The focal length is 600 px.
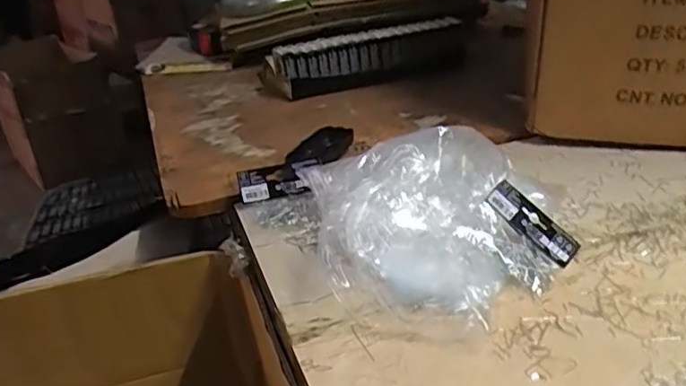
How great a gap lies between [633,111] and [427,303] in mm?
402

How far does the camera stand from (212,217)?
713 mm

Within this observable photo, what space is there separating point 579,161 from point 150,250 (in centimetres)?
54.6

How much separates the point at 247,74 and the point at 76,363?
0.60m

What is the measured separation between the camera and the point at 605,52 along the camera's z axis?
0.71m

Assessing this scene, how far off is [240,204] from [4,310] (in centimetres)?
27.0

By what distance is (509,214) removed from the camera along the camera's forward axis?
0.59m

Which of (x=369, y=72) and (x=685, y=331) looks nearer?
(x=685, y=331)

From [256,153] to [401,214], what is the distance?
28.5cm

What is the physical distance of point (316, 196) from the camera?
680 millimetres

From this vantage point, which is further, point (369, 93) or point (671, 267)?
point (369, 93)

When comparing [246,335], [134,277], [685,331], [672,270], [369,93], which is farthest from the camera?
[369,93]

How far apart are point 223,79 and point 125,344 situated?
48.9cm

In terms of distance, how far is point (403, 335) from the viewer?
19.93 inches

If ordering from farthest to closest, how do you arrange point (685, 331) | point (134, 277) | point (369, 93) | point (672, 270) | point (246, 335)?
point (369, 93)
point (246, 335)
point (134, 277)
point (672, 270)
point (685, 331)

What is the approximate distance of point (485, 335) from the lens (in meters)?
0.49

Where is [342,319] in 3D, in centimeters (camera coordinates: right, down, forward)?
(-0.1, 11.0, 52.9)

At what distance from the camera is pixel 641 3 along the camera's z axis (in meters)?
0.67

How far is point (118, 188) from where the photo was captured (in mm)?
1285

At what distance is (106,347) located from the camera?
2.259 feet

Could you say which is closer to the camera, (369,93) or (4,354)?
(4,354)

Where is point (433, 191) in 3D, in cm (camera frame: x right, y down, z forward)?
(9.4, -0.1, 62.7)

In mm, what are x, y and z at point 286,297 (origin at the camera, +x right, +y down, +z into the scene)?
(-52, 96, 558)
